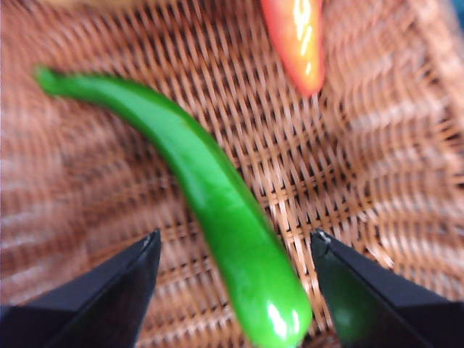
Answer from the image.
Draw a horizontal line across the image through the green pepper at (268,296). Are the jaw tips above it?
Yes.
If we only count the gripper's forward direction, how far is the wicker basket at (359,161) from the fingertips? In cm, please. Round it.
Estimated 4 centimetres.
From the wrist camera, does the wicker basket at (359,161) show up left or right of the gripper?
I'm going with right.
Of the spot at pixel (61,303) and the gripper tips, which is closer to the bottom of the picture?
The spot at pixel (61,303) is closer to the bottom edge than the gripper tips.
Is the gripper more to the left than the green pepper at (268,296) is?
Yes.
